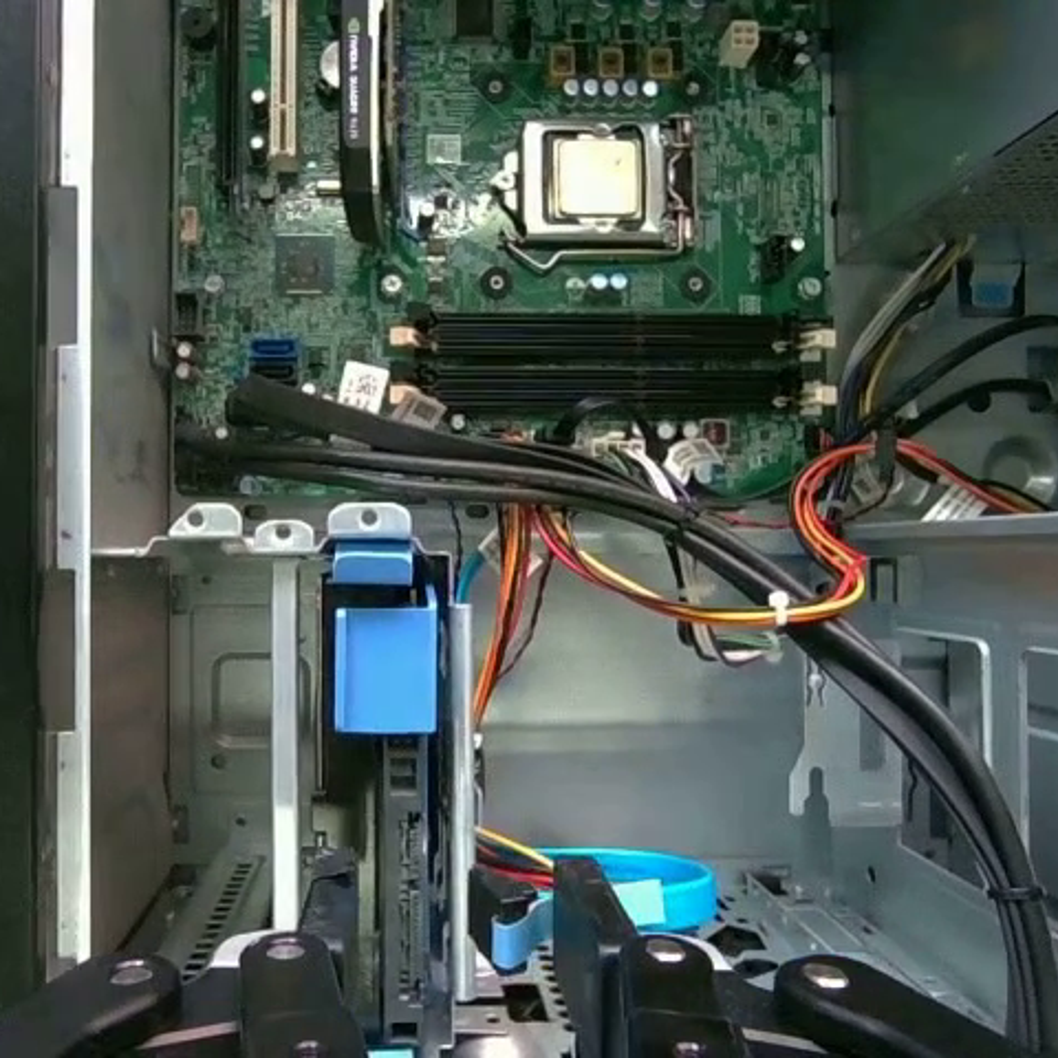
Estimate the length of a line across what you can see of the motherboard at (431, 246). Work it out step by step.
True size ≈ 24.4 cm
Edge pixels: (175, 246), (823, 246)
Apparent size = 823 - 175 = 648 px
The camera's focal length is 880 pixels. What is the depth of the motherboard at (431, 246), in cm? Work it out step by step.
Depth = focal length · true size / apparent size = 880 · 24.4 / 648 = 33.1 cm
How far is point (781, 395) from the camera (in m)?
0.320
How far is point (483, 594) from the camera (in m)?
0.336
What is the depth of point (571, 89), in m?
0.322
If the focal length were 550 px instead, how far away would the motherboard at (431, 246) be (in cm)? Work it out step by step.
Depth = focal length · true size / apparent size = 550 · 24.4 / 648 = 20.7 cm
